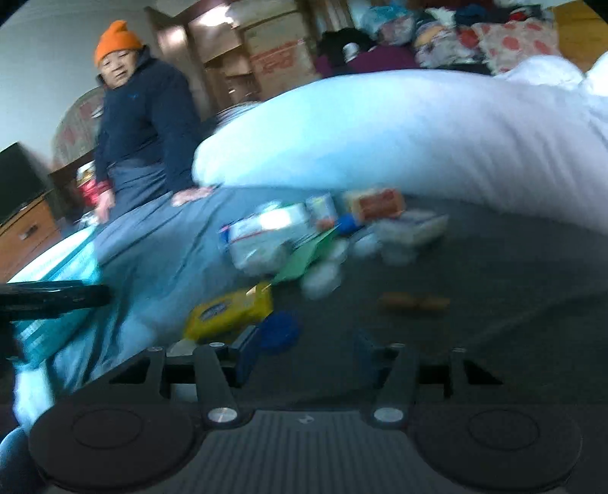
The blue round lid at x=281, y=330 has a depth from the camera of 23 cm.
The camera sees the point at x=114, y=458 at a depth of 3 cm.
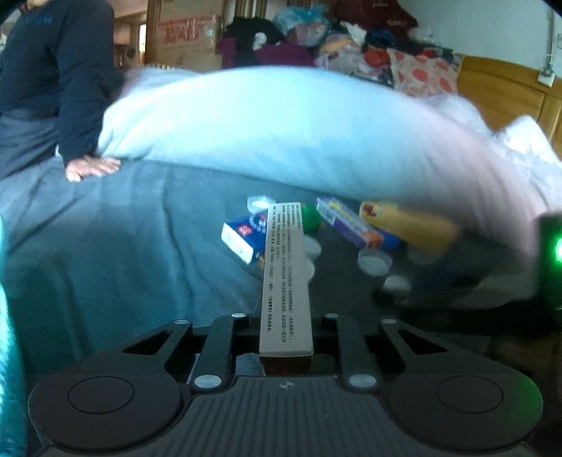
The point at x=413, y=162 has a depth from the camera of 37 cm.
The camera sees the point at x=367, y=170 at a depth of 39 cm.
